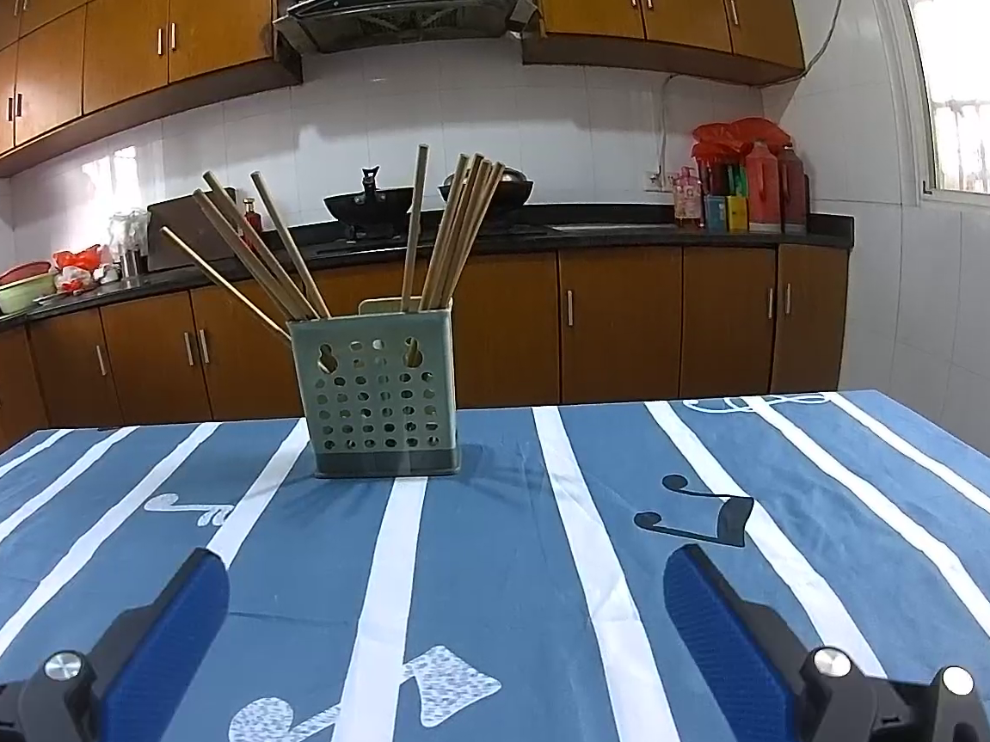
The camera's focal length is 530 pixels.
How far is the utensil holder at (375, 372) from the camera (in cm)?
43.6
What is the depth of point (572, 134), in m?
1.85
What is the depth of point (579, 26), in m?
1.40
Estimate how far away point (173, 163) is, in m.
1.83
